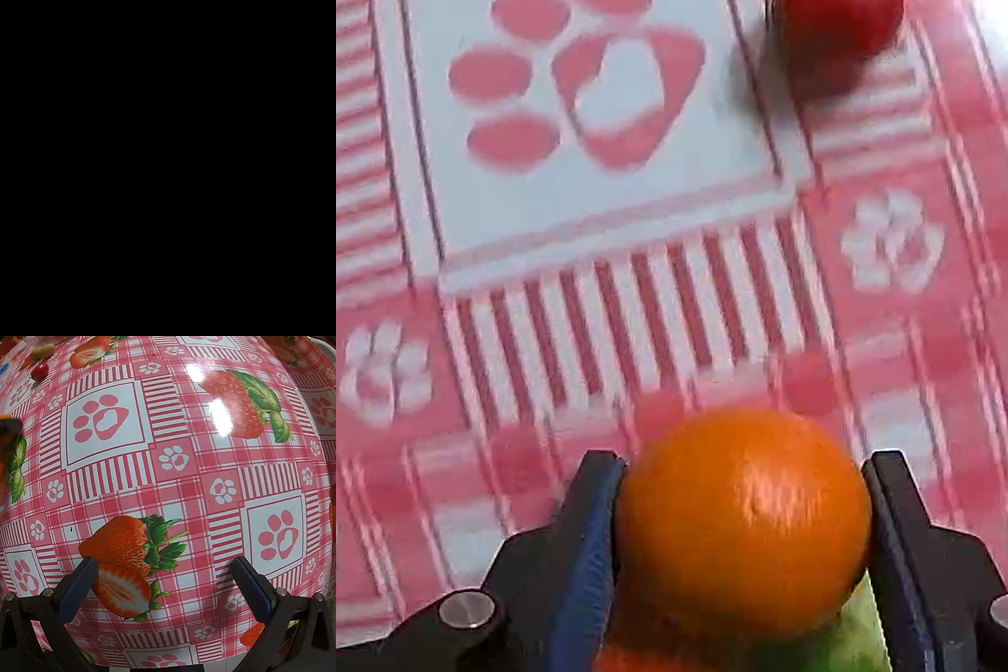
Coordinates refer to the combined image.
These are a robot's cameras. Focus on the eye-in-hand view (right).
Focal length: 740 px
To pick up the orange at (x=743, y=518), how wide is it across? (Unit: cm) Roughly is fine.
4 centimetres
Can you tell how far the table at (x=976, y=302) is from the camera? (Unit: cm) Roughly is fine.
13 centimetres
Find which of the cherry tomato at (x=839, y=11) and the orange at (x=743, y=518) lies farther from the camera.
The cherry tomato
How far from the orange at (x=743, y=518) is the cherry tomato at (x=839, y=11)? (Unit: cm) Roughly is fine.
9 centimetres
